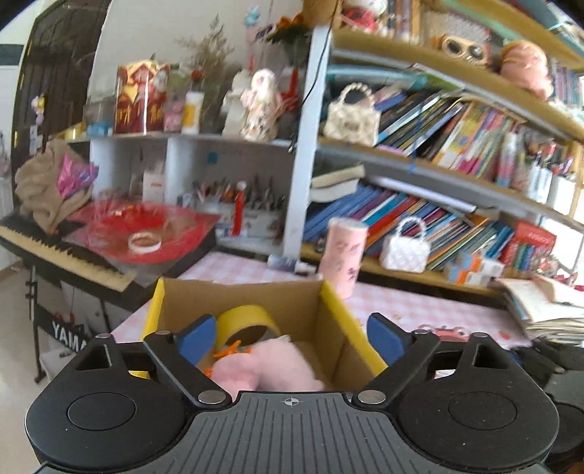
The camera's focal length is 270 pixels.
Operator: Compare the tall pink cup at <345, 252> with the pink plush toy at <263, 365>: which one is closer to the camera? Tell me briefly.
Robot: The pink plush toy is nearer the lens.
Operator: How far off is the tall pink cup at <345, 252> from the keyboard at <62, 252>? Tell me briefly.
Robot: About 27.8 inches apart.
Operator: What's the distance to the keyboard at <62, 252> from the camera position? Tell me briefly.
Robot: 20.5 inches or so.
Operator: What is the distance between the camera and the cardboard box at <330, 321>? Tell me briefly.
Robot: The cardboard box at <330, 321> sits about 14.2 inches away.
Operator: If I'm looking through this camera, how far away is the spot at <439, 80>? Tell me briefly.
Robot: Close to 18.8 inches.
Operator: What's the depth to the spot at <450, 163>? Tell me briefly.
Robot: It's roughly 23.8 inches from the lens.
